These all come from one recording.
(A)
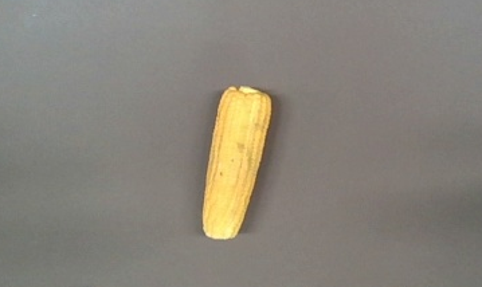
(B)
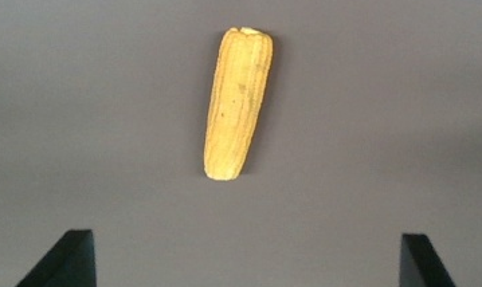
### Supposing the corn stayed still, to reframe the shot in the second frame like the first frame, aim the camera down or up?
Up

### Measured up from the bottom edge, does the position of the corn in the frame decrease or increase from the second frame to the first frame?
Decrease

